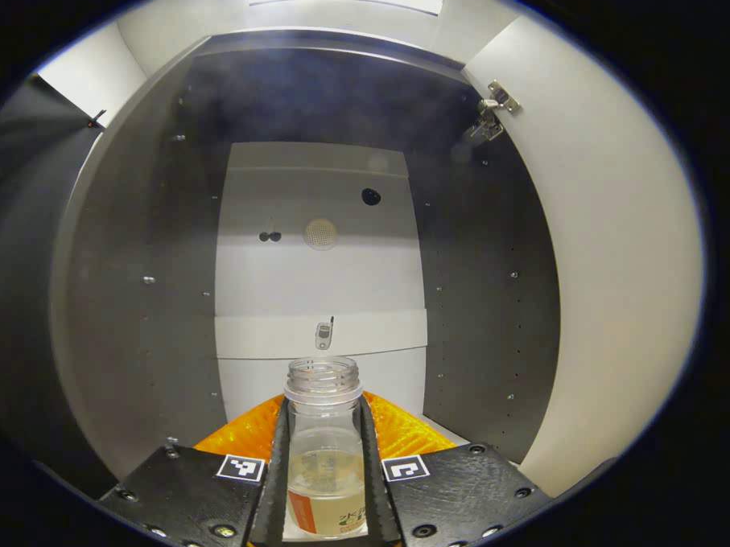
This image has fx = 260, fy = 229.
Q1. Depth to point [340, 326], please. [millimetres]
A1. 409

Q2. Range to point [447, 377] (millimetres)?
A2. 370

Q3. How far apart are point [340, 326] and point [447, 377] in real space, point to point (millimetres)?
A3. 201

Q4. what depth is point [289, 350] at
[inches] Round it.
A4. 15

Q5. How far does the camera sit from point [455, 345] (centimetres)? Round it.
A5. 36

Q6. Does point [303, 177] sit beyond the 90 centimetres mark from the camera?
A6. No

